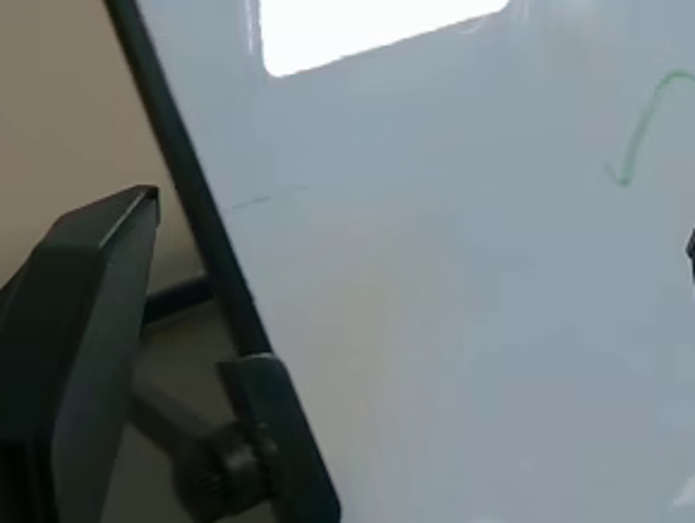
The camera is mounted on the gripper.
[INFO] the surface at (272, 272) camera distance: 0.116 meters
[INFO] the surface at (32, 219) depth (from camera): 0.204 meters
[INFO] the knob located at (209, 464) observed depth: 0.109 meters
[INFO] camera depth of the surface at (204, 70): 0.116 meters
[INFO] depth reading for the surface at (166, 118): 0.113 meters
